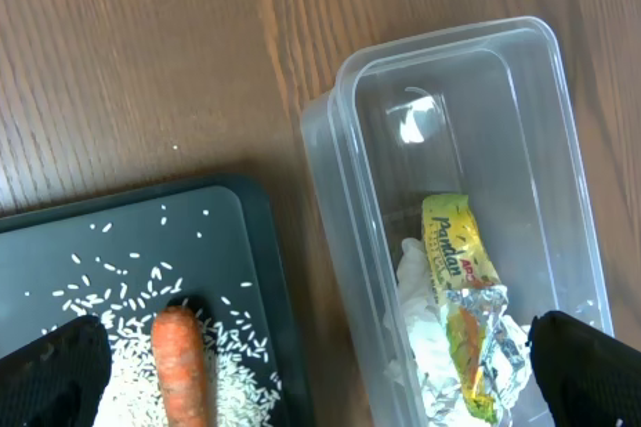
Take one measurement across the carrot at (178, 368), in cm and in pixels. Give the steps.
Actual size: about 2.6 cm
Opposite edges: (158, 372), (204, 364)
Apparent size = sqrt((204 - 158)^2 + (372 - 364)^2) = 47 px
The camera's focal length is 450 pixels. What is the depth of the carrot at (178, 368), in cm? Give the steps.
Distance from the camera = focal length * actual size / apparent size = 450 * 2.6 / 47 = 24.9 cm
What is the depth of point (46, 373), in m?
0.07
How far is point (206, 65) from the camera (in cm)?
28.1
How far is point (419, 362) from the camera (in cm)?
29.9
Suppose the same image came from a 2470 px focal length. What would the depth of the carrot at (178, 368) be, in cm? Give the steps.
Distance from the camera = focal length * actual size / apparent size = 2470 * 2.6 / 47 = 136.6 cm
